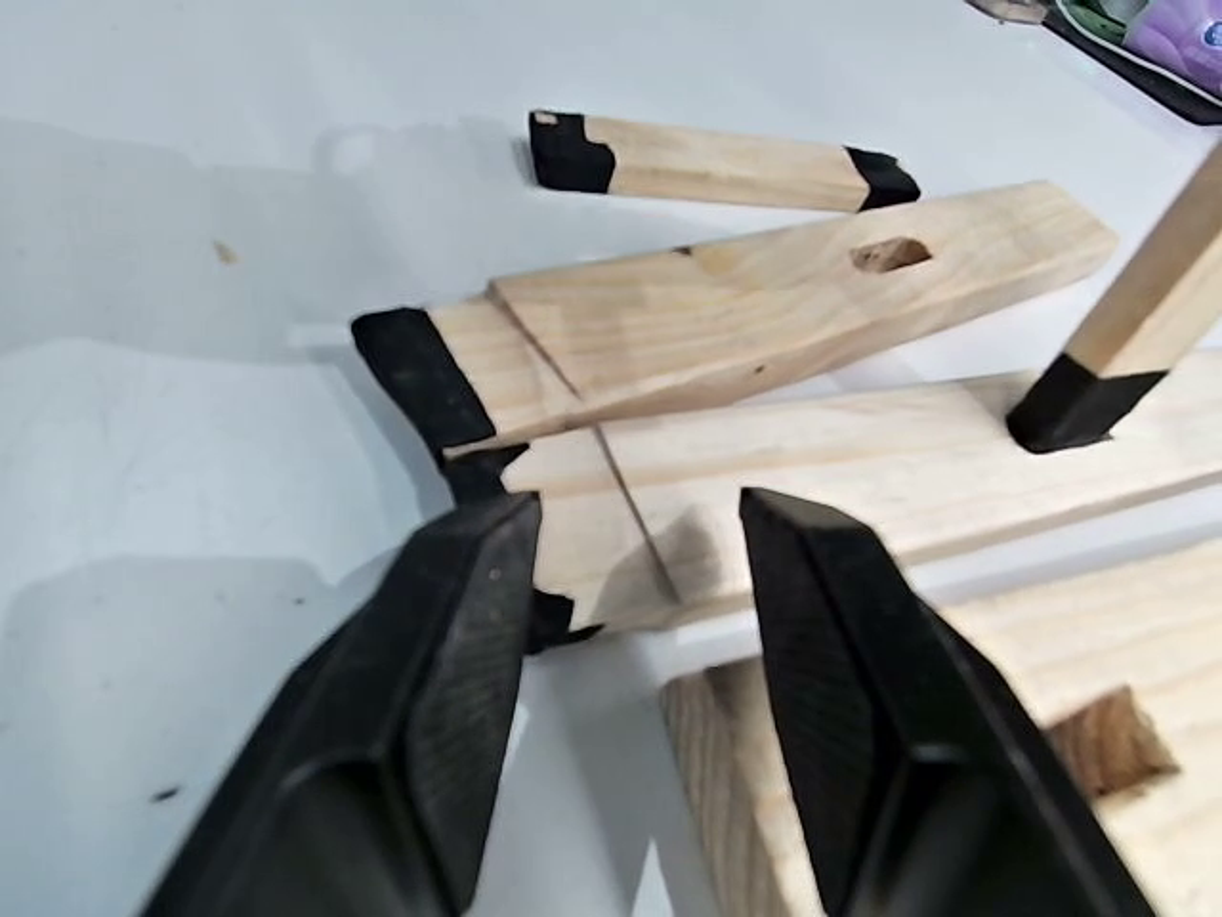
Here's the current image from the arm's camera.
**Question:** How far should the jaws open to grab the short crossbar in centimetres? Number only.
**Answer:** 2.7

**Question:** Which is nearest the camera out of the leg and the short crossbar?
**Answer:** leg

